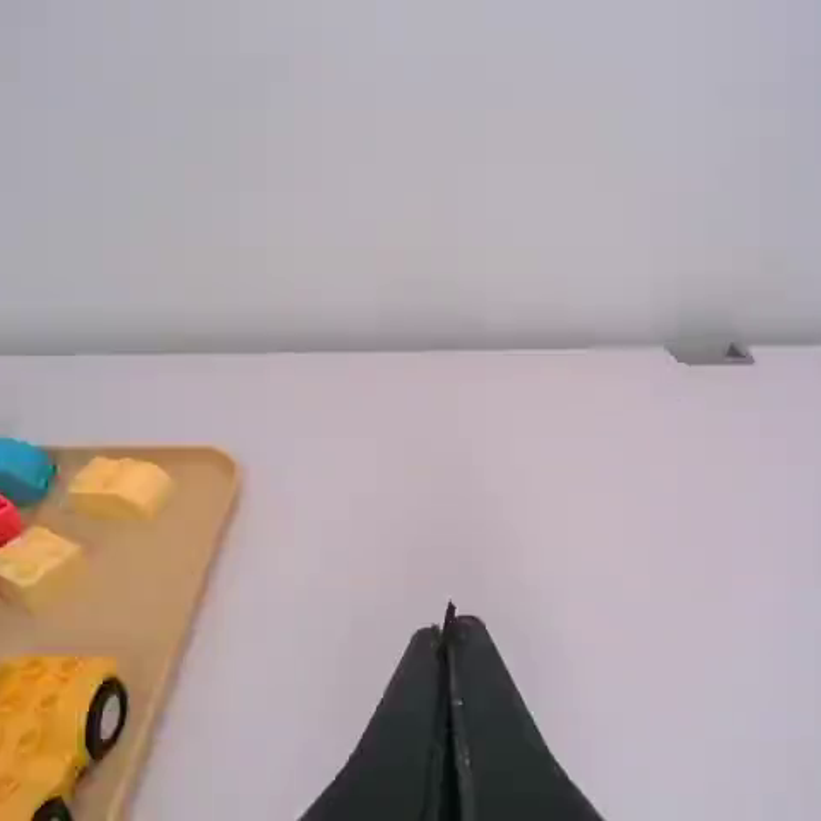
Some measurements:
[request] If the robot kept only the right half of the image, would the pale yellow studded block at pixel (29, 572) still be visible?
[reply] no
[request] Pushing it toward the image centre, which direction does the tray at pixel (129, 611) go: left or right?
[reply] right
[request] If the camera pans steadily, which direction, right or left, keeps the pale yellow studded block at pixel (29, 572) in view the longest?
[reply] left
